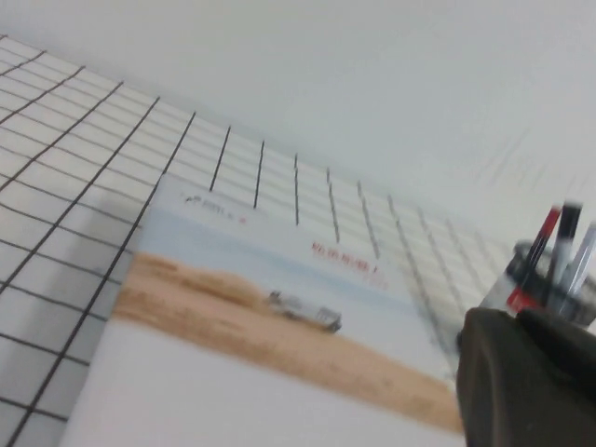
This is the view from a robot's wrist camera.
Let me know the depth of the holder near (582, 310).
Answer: 488 millimetres
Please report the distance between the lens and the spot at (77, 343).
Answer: 328 millimetres
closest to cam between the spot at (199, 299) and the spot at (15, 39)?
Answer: the spot at (199, 299)
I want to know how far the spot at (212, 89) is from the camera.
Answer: 759 millimetres
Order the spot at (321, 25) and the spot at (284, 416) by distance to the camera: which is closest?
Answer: the spot at (284, 416)
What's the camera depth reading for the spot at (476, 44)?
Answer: 724 millimetres
